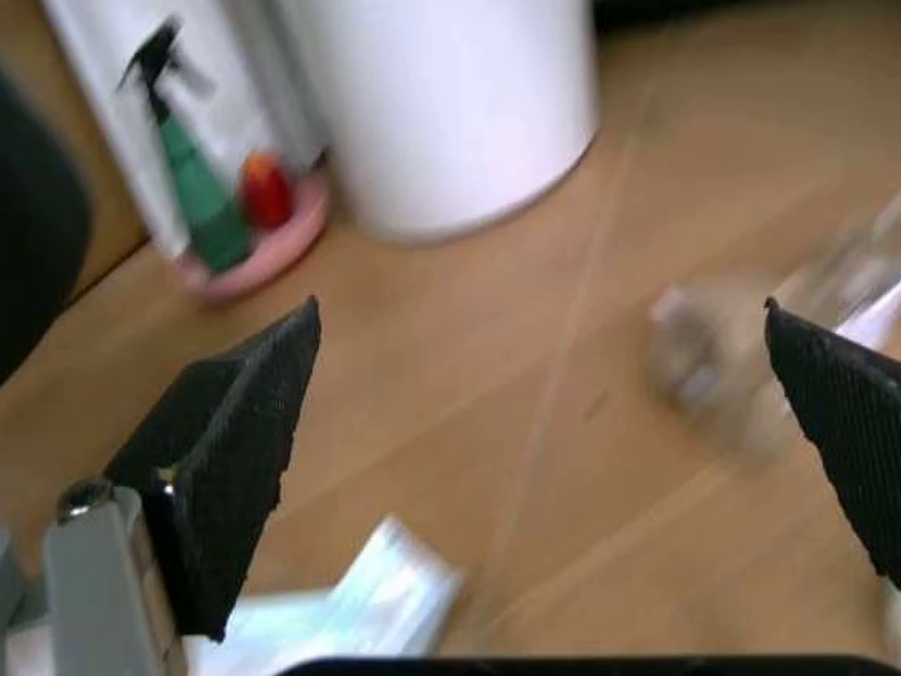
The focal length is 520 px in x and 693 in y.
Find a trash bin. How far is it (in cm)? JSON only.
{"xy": [444, 40], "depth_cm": 49.8}
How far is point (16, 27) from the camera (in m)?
0.719
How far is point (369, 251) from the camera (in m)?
0.631
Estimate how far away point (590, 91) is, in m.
0.633
